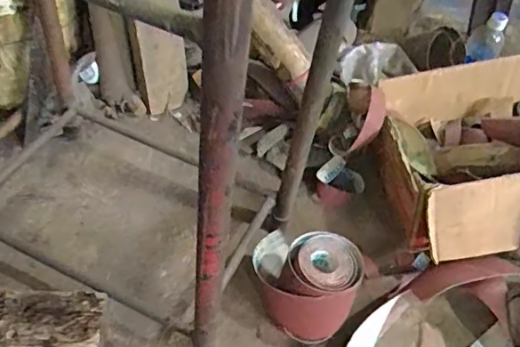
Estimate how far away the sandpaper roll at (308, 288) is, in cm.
65.4
